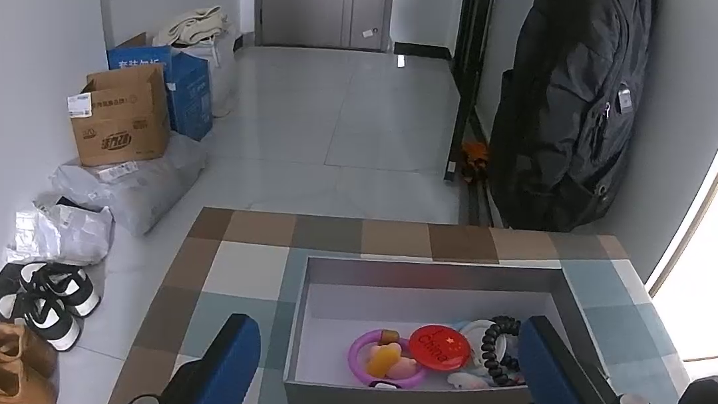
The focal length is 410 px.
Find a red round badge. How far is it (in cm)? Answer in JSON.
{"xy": [440, 348], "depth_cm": 26.0}
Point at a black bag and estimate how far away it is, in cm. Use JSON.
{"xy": [573, 84], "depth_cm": 46.3}
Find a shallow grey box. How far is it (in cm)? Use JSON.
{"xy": [348, 297], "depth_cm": 28.2}
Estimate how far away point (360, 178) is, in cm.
125.2
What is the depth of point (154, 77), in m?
0.918
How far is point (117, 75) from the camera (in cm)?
91.5
